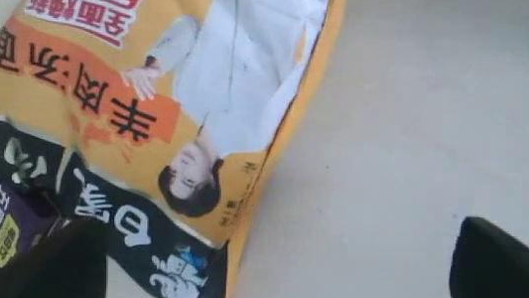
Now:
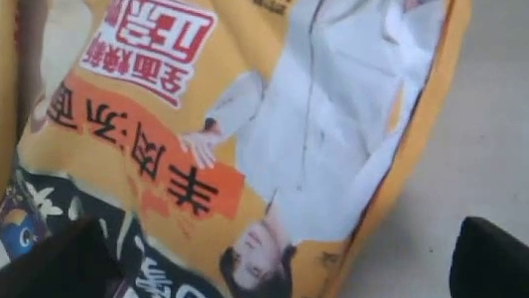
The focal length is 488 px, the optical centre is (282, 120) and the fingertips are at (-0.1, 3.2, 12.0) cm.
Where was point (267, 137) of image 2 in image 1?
[199, 70]
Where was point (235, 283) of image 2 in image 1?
[172, 195]
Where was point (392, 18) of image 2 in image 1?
out of view
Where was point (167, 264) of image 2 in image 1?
[108, 187]
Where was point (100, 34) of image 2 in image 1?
out of view
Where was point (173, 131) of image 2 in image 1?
[115, 69]
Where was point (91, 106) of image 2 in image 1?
[34, 50]
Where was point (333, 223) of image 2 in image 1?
[254, 138]
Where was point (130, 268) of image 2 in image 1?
[69, 199]
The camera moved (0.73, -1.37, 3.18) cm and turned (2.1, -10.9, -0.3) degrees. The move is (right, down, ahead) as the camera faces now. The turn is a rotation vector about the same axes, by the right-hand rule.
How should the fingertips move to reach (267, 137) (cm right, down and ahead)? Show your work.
Same point in image 1: (199, 70)
Lens distortion: small
Corrected for the turn = (199, 70) rotated by (-2.1, 10.9, 0.3) degrees = (293, 88)
Parallax in y = 88 - 137 = -49 px
Pixels from centre = 88 - 120 = -32 px
Depth = (focal length * move down - pixels from centre * move ahead) / parallax = (488 * (-1.37) - (-32) * 3.18) / (-49) = (-668.56 - (-101.76)) / (-49) = -566.8 / (-49) = 11.6 cm
Right of the camera = (x - centre x) * depth / focal length = (267 - 282) * 11.6 / 488 = -0.4 cm
Down from the camera = (y - centre y) * depth / focal length = (137 - 120) * 11.6 / 488 = 0.4 cm
From the fingertips = (right, down, depth) - fingertips = (-0.4, 0.4, 11.6) - (-0.1, 3.2, 12.0) = (-0.3, -2.8, -0.4) cm
If I closed now, would that point be between the fingertips? no
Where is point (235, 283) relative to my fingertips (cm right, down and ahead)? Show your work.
Same point in image 1: (172, 195)
Lens distortion: small
Corrected for the turn = (172, 195) rotated by (-2.1, 10.9, 0.3) degrees = (266, 211)
Parallax in y = 211 - 283 = -72 px
Pixels from centre = 211 - 120 = 91 px
Depth = (focal length * move down - pixels from centre * move ahead) / parallax = (488 * (-1.37) - 91 * 3.18) / (-72) = (-668.56 - 289.38) / (-72) = -957.94 / (-72) = 13.3 cm
Right of the camera = (x - centre x) * depth / focal length = (235 - 282) * 13.3 / 488 = -1.3 cm
Down from the camera = (y - centre y) * depth / focal length = (283 - 120) * 13.3 / 488 = 4.4 cm
From the fingertips = (right, down, depth) - fingertips = (-1.3, 4.4, 13.3) - (-0.1, 3.2, 12.0) = (-1.2, 1.2, 1.3) cm
If I closed now, would that point be between the fingertips? maybe
